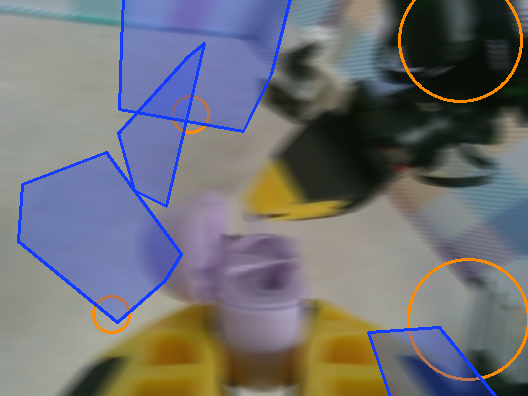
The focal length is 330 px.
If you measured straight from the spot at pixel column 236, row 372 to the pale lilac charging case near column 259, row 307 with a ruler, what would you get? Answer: 0.7 inches.
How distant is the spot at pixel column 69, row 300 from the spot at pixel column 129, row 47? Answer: 15.4 inches.
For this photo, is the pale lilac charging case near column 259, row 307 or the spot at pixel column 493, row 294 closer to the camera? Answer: The pale lilac charging case near column 259, row 307.
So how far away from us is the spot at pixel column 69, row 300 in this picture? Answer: 9.8 inches.
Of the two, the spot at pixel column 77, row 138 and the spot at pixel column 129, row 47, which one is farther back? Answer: The spot at pixel column 129, row 47.
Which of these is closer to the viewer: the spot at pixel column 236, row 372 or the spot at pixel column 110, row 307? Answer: The spot at pixel column 236, row 372.
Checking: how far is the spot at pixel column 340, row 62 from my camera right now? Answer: 27.8 inches.
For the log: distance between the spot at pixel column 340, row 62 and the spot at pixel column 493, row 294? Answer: 22.2 inches.
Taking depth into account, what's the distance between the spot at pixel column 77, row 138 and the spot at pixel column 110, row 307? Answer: 7.4 inches.
